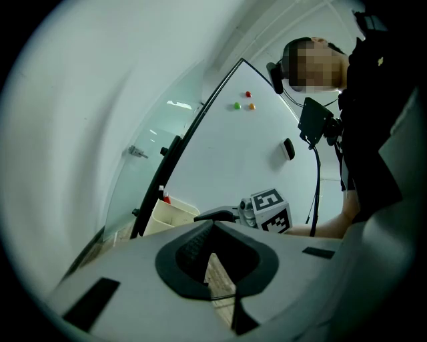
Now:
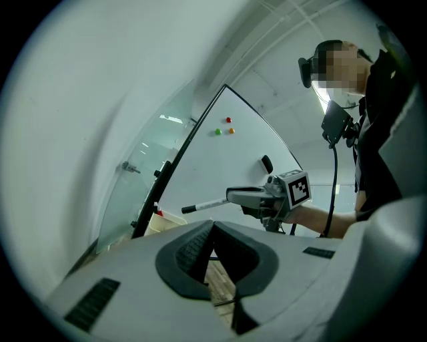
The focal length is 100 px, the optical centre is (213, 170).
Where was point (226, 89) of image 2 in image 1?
[243, 63]
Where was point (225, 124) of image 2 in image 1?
[245, 99]
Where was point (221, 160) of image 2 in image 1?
[240, 139]
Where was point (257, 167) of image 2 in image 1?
[278, 151]
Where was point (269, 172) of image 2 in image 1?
[290, 157]
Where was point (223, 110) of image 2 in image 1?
[242, 84]
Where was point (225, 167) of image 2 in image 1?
[245, 148]
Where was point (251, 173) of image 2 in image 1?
[272, 157]
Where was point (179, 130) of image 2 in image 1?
[188, 115]
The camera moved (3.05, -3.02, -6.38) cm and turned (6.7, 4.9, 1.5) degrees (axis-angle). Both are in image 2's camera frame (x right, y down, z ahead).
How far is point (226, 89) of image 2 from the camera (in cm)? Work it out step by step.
Same point in image 1: (243, 63)
Lens distortion: too large to triangulate
Depth by eye ≈ 49.3 cm
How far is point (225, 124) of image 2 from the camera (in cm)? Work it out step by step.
Same point in image 1: (245, 99)
Lens distortion: too large to triangulate
Depth by eye ≈ 46.0 cm
